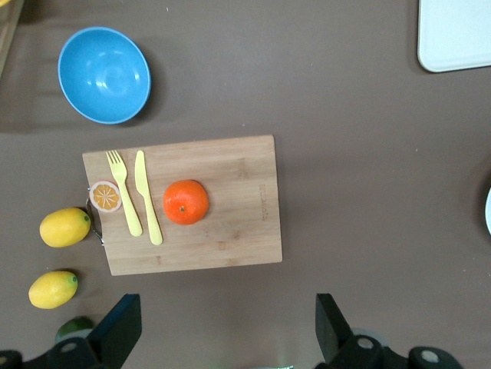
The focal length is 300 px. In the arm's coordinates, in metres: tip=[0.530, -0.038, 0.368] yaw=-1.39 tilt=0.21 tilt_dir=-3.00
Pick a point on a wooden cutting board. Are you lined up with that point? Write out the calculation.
Wooden cutting board: at (229, 169)
Spot straight below the gripper: (243, 160)
Offset right in the image ≈ -0.024 m
Offset up in the image ≈ -0.014 m
Image right, in the arm's axes = (cos(yaw), sin(yaw)) = (cos(-1.39), sin(-1.39)) = (0.180, -0.984)
Image up, in the arm's axes = (-sin(yaw), cos(yaw)) = (0.984, 0.180)
Move = offset right × image right + offset up × image up = -0.024 × (0.180, -0.984) + (-0.014) × (0.984, 0.180) = (-0.018, 0.021) m
Goal = tip + move = (0.530, -0.038) + (-0.018, 0.021) = (0.512, -0.017) m
Length of the move = √((-0.018)² + 0.021²) = 0.028 m
Lined up (within 0.02 m)? 0.028 ≥ 0.02, so no
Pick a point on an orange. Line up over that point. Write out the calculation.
Orange: at (185, 201)
Spot straight below the gripper: (243, 160)
Offset right in the image ≈ -0.093 m
Offset up in the image ≈ -0.051 m
Image right, in the arm's axes = (cos(yaw), sin(yaw)) = (cos(-1.39), sin(-1.39)) = (0.180, -0.984)
Image up, in the arm's axes = (-sin(yaw), cos(yaw)) = (0.984, 0.180)
Move = offset right × image right + offset up × image up = -0.093 × (0.180, -0.984) + (-0.051) × (0.984, 0.180) = (-0.067, 0.082) m
Goal = tip + move = (0.530, -0.038) + (-0.067, 0.082) = (0.463, 0.044) m
Length of the move = √((-0.067)² + 0.082²) = 0.106 m
Already lined up (within 0.02 m)? 0.106 ≥ 0.02, so no
